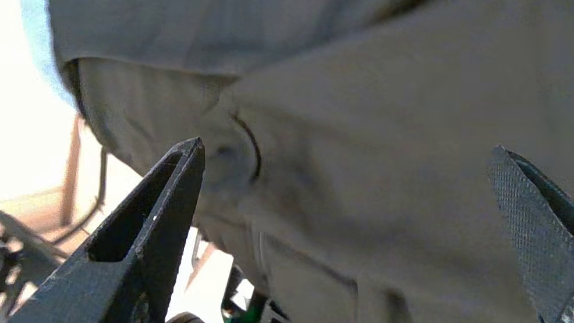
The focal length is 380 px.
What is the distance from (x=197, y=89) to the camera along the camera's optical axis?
1.057 ft

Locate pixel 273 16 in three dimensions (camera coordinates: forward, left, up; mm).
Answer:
(258, 9, 99)

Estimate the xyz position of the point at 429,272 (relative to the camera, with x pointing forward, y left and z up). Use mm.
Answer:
(234, -92, -71)

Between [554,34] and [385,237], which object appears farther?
[385,237]

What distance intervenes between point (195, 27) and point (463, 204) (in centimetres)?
23.7

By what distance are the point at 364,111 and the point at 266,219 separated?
0.391 feet

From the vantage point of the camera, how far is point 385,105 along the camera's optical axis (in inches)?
8.88

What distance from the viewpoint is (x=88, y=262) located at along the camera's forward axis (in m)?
0.07

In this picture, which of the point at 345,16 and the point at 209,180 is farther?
the point at 209,180

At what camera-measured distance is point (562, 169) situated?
0.19m

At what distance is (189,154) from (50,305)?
0.05 metres

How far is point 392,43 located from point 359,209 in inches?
4.27

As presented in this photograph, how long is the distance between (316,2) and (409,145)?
0.11 metres

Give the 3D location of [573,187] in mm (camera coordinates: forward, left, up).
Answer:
(186, -151, -14)

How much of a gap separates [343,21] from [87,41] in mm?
279

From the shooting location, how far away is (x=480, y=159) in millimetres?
205

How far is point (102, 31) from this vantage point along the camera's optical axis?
1.203 feet

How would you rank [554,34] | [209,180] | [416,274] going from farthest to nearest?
[209,180], [416,274], [554,34]

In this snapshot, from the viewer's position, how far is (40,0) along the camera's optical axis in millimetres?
408

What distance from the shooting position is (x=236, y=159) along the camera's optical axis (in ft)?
1.02

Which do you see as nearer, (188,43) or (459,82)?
(459,82)

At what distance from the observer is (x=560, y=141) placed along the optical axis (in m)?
0.18

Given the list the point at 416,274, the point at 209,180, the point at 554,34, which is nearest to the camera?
the point at 554,34
